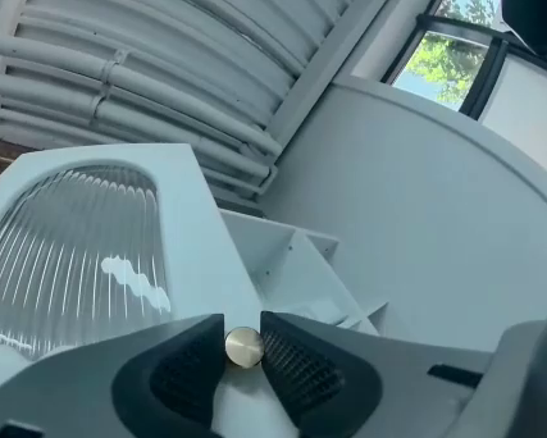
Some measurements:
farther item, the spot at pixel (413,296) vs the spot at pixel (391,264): The spot at pixel (391,264).
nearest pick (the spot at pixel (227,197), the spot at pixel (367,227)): The spot at pixel (367,227).
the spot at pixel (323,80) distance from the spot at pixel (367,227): 1.074 m.
